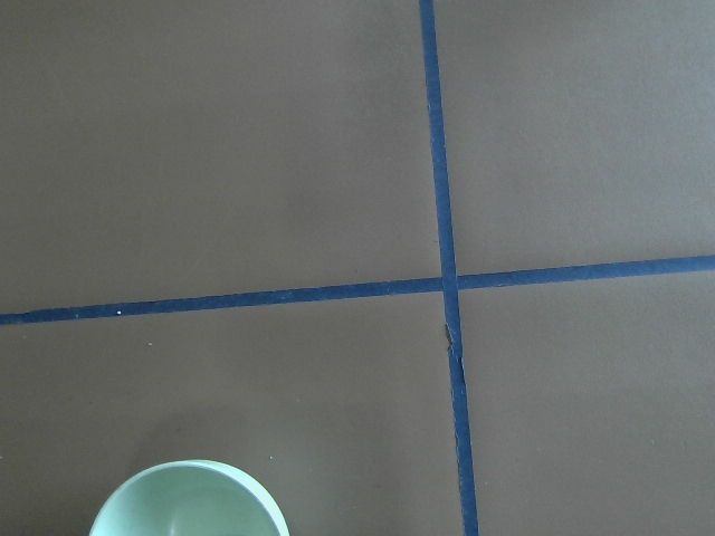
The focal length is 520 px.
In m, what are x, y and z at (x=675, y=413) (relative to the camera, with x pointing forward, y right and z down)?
(0.349, 0.215, 0.100)

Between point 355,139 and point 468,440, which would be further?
point 355,139

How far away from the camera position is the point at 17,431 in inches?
15.80

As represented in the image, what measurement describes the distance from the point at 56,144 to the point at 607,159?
424 millimetres

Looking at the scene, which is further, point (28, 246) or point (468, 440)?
point (28, 246)

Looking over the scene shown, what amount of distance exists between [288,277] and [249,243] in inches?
1.57

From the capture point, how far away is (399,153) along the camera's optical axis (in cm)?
38.4

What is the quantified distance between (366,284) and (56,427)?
0.869 ft

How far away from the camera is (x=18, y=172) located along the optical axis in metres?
0.418

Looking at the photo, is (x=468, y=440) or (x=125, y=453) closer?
(x=468, y=440)

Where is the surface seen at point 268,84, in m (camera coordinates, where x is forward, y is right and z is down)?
(0.400, -0.070, -0.141)

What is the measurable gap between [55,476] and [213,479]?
0.446 feet

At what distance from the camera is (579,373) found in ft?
1.175

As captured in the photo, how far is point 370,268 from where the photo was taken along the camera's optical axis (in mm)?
380

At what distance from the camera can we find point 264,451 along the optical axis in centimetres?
37.9

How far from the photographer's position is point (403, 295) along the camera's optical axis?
37.6cm

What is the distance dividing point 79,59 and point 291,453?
0.356 m

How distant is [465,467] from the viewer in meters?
0.362

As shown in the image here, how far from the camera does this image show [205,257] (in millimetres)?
395

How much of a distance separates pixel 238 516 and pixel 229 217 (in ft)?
0.717

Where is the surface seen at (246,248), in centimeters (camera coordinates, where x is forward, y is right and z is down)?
(39.2, -8.5, -1.4)
